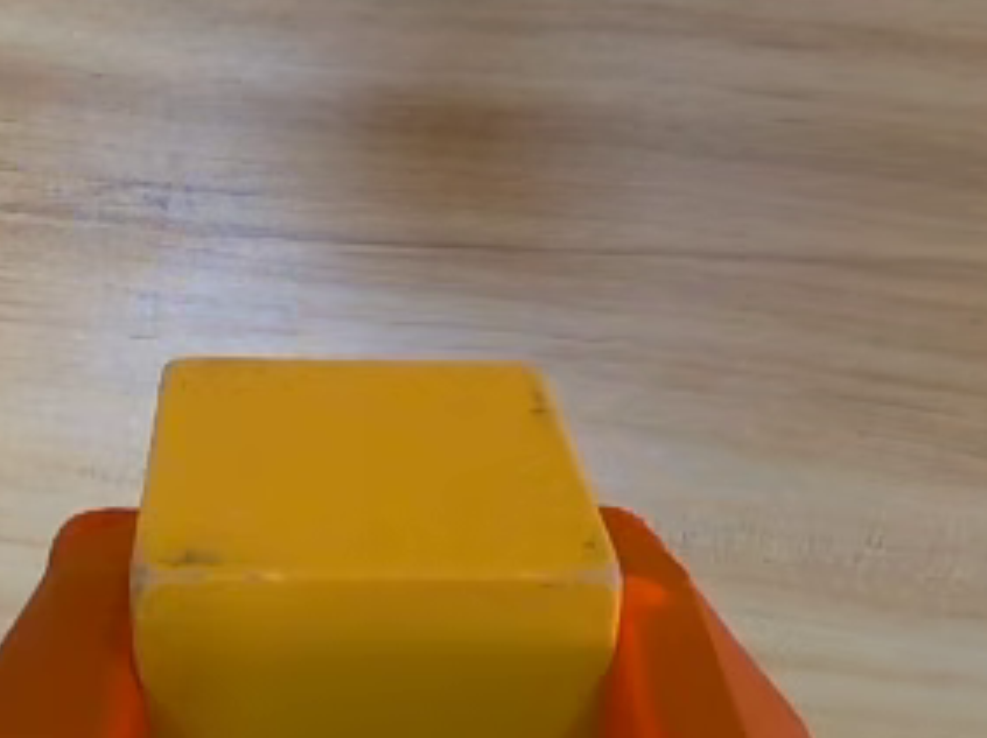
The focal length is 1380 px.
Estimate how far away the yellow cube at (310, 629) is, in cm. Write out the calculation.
True span ≈ 4.0 cm
Endpoints: (134, 629), (614, 629)
Apparent span = 614 - 134 = 480 px
Distance = focal length × true span / apparent span = 1380 × 4.0 / 480 = 11.5 cm
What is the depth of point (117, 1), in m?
0.240
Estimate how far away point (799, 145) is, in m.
0.238
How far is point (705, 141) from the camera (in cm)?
24.0
